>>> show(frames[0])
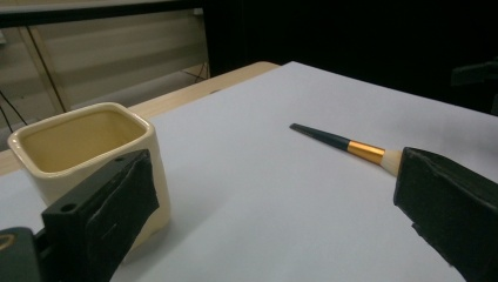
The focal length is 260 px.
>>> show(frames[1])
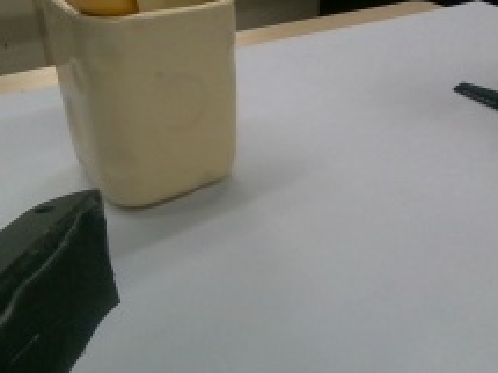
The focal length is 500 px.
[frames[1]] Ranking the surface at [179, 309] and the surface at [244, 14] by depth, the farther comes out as the surface at [244, 14].
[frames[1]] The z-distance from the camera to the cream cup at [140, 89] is 24 cm.
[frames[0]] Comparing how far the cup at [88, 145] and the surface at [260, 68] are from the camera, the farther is the surface at [260, 68].
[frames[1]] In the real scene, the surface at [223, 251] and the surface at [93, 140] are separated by 9 cm, point to point.
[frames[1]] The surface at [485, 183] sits 31 cm from the camera.
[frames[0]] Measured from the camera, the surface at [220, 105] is 47 cm away.
